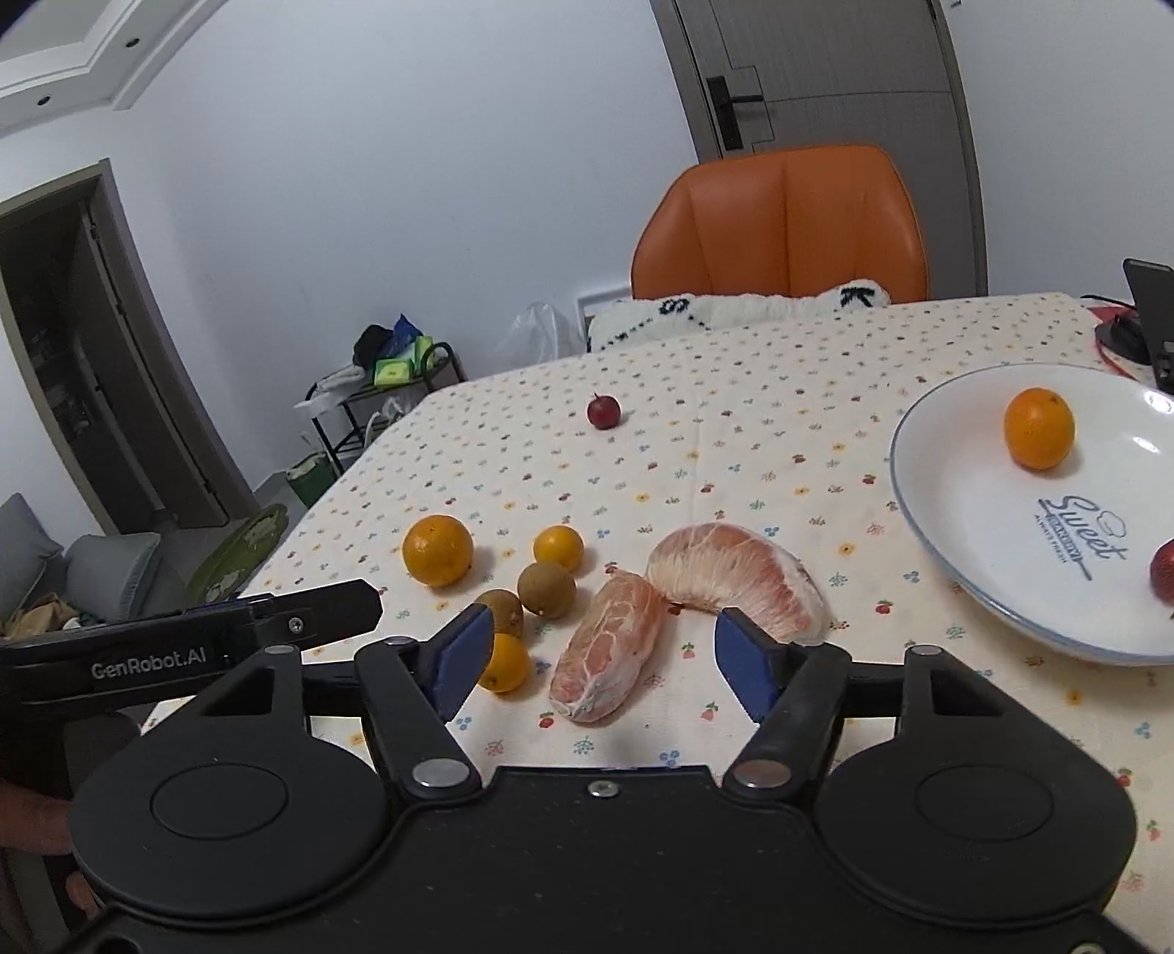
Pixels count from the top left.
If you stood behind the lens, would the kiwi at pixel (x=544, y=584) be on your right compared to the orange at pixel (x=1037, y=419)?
no

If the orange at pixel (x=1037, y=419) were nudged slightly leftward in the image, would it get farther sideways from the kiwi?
no

